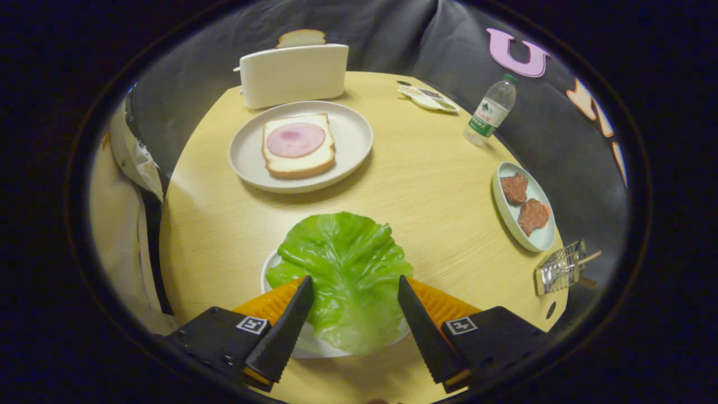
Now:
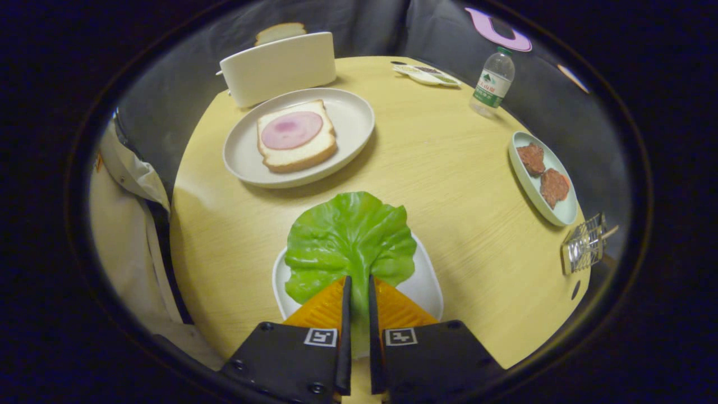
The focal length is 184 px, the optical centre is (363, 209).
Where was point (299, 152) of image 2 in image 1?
[300, 162]
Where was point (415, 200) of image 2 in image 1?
[398, 219]
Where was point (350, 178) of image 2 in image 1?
[343, 192]
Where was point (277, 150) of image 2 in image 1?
[280, 156]
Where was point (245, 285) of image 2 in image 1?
[232, 279]
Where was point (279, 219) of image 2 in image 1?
[274, 221]
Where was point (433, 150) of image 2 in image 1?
[422, 174]
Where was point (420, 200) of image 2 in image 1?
[404, 218]
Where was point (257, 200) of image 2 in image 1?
[255, 200]
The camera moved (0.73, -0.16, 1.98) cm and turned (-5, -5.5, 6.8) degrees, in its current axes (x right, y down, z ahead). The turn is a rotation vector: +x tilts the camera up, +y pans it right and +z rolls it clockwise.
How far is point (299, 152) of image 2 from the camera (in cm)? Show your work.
Match in image 1: (300, 162)
Lens distortion: too large to triangulate
Depth ≈ 18.7 cm
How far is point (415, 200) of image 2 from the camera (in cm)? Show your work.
Match in image 1: (398, 219)
Lens distortion: small
Without the rotation = (398, 219) rotated by (5, 5.5, -6.8) degrees = (417, 198)
Disparity in x = 417 - 415 = 2 px, too small to triangulate
Depth ≈ 19.6 cm
